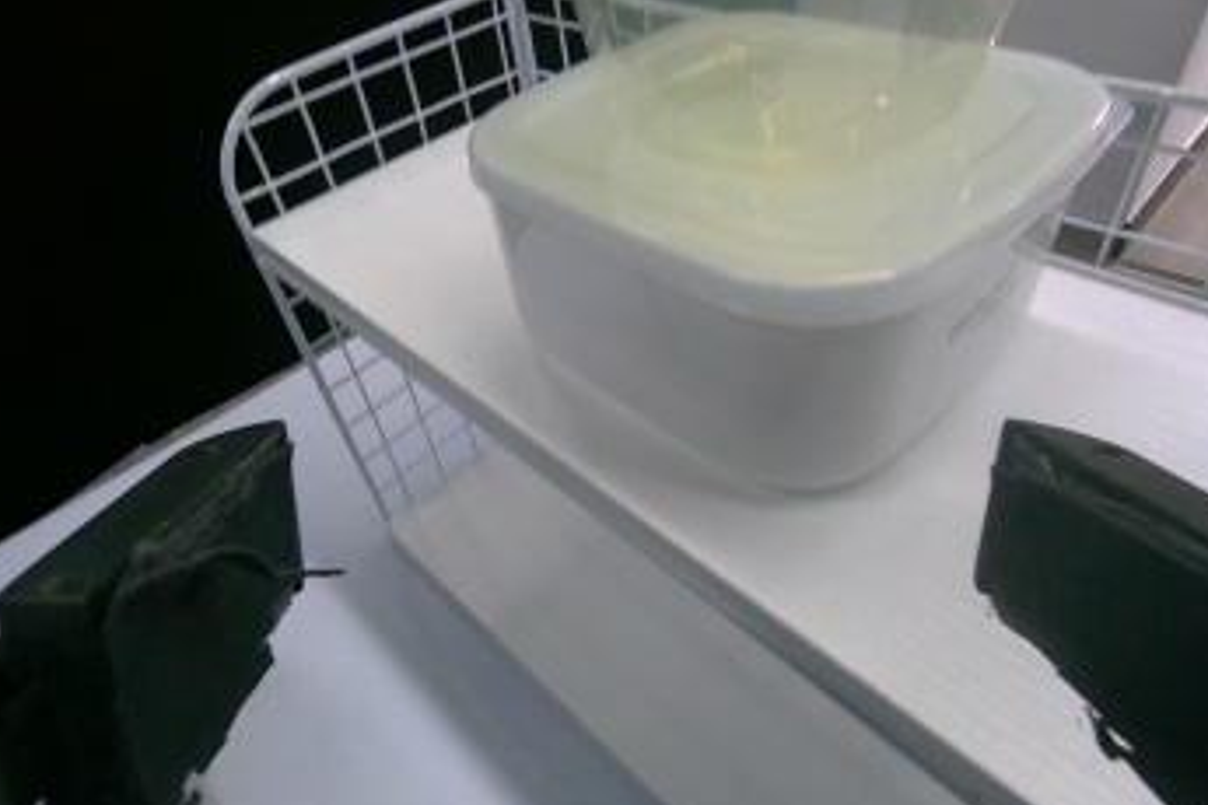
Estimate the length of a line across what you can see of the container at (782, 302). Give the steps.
Physical size ≈ 12.2 cm
Opposite edges: (511, 276), (1036, 267)
Size in pixels = sqrt((1036 - 511)^2 + (276 - 267)^2) = 525 px
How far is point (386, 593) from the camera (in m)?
0.416
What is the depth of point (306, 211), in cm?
31.5
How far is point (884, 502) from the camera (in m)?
0.169
